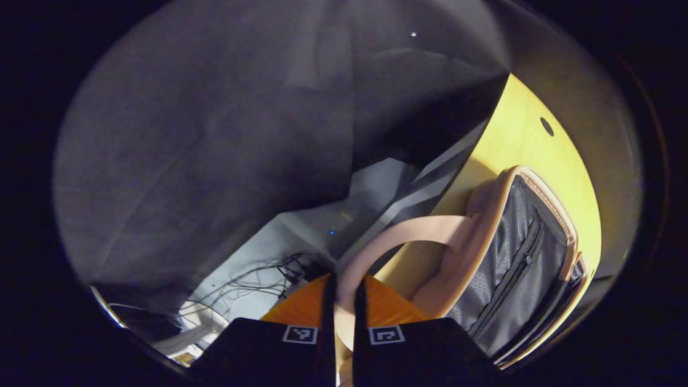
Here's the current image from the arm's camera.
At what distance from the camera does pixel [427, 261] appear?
17.3cm
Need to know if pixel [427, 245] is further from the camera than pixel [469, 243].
yep
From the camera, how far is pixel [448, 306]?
10.3cm
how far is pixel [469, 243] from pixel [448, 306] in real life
5.7cm
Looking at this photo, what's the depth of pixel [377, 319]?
8.1cm
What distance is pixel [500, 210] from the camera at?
11.6cm
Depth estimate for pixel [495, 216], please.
11.5cm
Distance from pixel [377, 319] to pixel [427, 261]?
11.2cm
